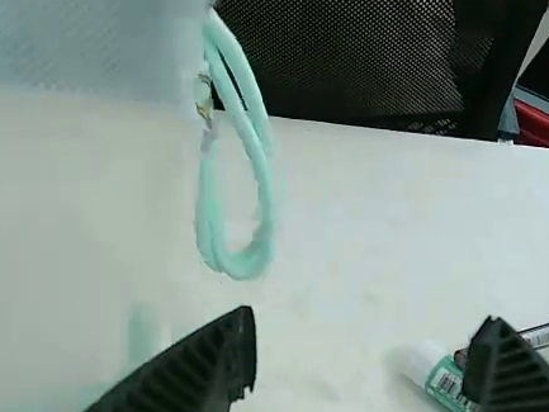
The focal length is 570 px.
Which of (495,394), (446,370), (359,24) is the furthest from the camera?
(359,24)

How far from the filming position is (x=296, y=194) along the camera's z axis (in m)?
0.362

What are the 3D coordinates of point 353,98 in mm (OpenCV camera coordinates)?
(79, -108, 581)

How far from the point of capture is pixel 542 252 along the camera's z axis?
0.328 m

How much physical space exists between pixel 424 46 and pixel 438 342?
0.352m

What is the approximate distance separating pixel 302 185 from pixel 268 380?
150 millimetres

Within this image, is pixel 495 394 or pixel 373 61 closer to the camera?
pixel 495 394

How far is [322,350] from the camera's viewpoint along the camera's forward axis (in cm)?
26.7

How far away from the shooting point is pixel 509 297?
0.982 ft

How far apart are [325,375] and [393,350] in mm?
37

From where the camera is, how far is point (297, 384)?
25.2cm

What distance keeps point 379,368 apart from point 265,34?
1.214ft

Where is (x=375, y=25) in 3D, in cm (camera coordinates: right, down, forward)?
(9.3, -16.3, 53.0)

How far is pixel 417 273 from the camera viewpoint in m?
0.311

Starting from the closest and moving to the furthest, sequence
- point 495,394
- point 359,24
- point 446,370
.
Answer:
point 495,394
point 446,370
point 359,24

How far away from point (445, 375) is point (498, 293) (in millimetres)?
74

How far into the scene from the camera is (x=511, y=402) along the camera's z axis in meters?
0.096

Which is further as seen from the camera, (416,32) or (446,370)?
(416,32)

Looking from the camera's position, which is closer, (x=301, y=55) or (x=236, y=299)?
(x=236, y=299)

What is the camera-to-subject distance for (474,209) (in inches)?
14.08

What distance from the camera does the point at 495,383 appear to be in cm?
10.2

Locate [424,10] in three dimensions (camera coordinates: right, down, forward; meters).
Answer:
(0.135, -0.175, 0.522)

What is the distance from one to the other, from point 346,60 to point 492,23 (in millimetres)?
136
